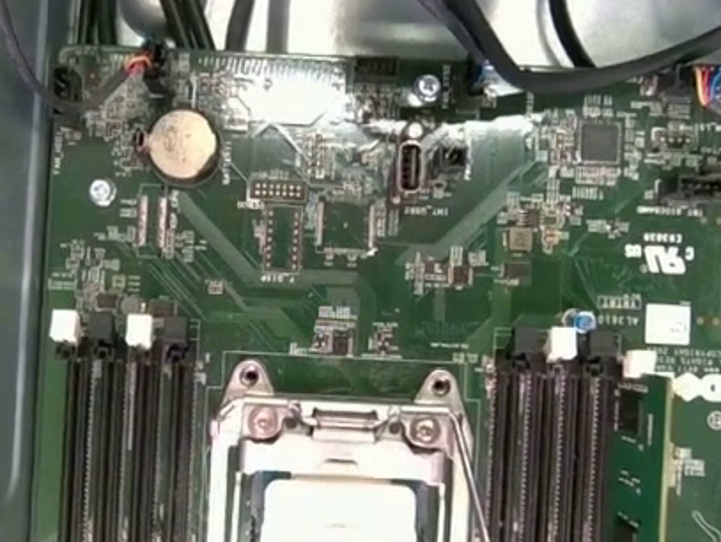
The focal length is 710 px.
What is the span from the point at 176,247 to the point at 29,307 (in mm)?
45

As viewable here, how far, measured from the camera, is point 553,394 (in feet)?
0.672

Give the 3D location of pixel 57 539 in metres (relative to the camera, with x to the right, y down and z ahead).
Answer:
(-0.087, 0.077, 0.191)

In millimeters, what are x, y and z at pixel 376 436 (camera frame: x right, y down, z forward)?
(4, 47, 198)

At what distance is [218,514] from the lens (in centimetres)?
19.7

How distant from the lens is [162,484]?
197 millimetres

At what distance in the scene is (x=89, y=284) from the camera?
7.93 inches

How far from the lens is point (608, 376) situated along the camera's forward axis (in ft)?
0.670

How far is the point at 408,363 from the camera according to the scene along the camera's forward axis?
0.679 feet

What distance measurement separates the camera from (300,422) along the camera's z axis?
19.8cm

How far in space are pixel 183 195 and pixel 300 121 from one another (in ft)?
0.134

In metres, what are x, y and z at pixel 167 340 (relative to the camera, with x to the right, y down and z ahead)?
(-0.052, 0.019, 0.185)

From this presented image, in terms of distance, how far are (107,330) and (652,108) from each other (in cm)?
17.1

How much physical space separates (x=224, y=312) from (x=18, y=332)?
0.058 metres

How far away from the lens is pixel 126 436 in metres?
0.196

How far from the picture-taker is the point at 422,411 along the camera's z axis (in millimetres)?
201

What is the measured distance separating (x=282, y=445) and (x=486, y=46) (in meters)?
0.119

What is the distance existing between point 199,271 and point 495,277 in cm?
8.7
